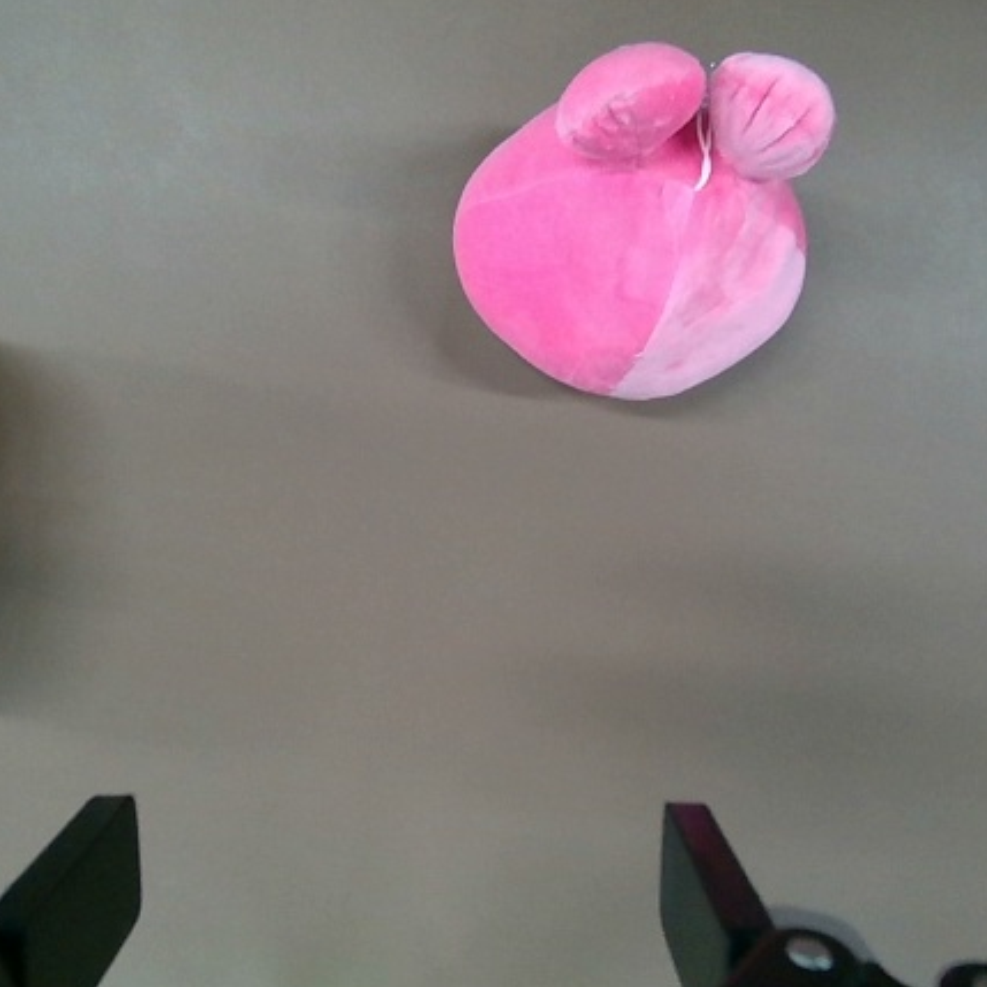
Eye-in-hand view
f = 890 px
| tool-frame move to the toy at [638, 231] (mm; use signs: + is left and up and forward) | [-89, 152, 251] |
